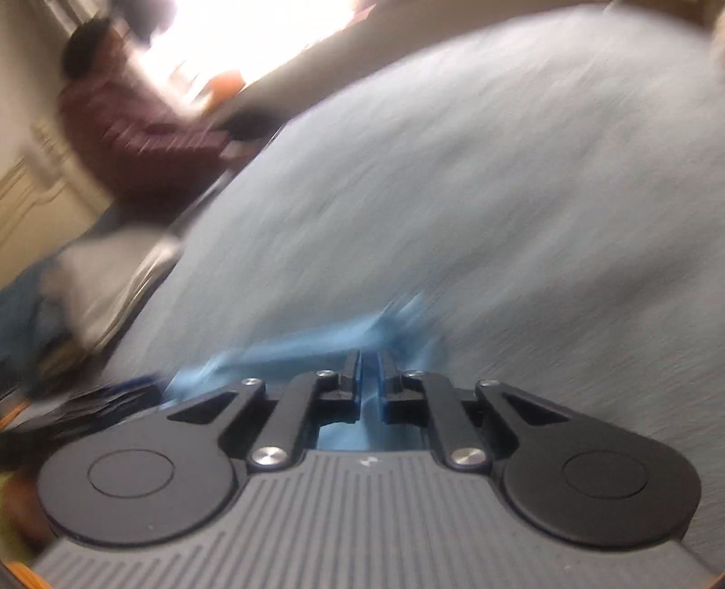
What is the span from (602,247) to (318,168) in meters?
0.363

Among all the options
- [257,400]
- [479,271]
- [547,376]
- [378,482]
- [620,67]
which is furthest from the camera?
[620,67]

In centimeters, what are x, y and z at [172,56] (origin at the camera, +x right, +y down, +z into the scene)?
(-124.5, -146.3, 153.7)

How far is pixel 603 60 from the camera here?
267 millimetres

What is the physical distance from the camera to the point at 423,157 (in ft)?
0.980

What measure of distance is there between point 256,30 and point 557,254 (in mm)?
2134

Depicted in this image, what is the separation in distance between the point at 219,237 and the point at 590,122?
474 millimetres

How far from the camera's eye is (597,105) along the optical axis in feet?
0.715

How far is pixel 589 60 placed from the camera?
0.281 metres

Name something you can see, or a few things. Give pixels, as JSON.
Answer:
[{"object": "cloth", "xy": [317, 345]}]

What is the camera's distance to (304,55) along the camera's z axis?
115.2cm

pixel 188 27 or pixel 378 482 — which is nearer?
pixel 378 482

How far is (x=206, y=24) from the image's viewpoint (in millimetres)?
1447

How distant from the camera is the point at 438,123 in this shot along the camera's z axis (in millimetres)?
335

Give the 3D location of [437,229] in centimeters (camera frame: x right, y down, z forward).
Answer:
(4.7, -3.7, 22.1)

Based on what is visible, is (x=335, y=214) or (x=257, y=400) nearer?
(x=257, y=400)

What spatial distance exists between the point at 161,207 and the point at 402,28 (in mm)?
1091

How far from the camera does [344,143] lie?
443 millimetres
